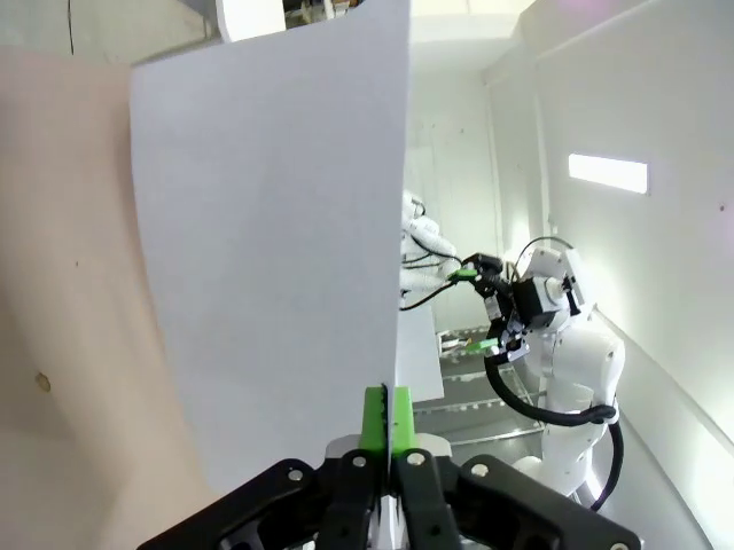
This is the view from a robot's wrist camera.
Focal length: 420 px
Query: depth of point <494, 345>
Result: 54.1cm
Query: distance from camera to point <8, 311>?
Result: 19.3cm
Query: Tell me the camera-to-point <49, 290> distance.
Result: 23.7cm
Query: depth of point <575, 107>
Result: 262.5cm
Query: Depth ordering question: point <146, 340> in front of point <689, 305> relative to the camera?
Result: yep
